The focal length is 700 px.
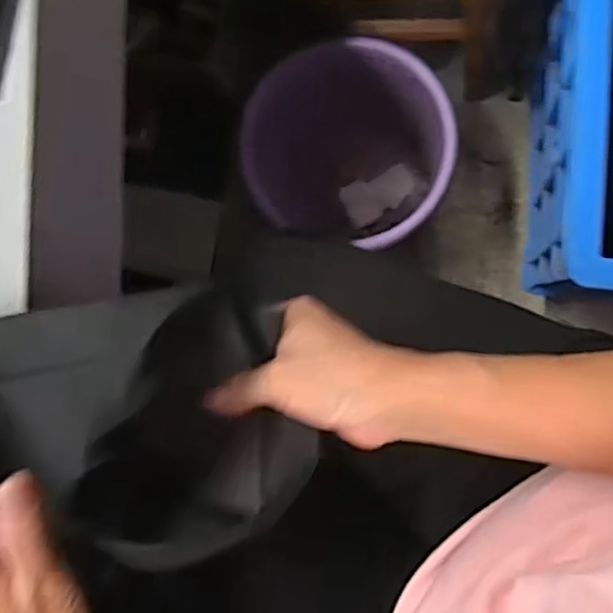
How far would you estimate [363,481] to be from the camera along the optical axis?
51.7 cm

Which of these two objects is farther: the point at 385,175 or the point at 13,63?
the point at 385,175

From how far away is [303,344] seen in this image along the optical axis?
39.6cm

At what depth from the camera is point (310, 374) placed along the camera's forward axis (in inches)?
15.38

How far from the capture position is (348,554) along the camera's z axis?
1.659 ft

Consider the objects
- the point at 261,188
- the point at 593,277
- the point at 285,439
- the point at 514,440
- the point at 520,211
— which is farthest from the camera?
the point at 520,211

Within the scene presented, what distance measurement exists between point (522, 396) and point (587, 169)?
0.26 metres

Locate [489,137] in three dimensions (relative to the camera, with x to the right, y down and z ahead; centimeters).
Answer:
(30.2, -27.7, 108.6)

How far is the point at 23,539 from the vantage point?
1.225 ft

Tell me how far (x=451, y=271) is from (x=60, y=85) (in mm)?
746

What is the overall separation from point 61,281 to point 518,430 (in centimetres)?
30.5

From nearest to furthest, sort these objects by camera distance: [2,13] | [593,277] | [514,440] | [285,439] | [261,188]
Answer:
[514,440]
[285,439]
[2,13]
[593,277]
[261,188]

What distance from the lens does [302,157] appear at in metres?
0.94

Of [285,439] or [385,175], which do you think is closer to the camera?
[285,439]

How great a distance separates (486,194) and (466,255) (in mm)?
108

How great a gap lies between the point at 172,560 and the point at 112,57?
0.38 metres

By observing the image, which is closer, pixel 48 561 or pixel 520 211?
pixel 48 561

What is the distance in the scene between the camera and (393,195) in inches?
43.61

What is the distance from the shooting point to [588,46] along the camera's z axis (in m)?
0.53

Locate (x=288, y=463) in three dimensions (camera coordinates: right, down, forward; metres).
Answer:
(-0.006, 0.085, 0.403)

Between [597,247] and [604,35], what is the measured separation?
0.580ft

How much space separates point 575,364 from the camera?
0.35 m

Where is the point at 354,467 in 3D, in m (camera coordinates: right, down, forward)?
(0.039, 0.114, 0.517)
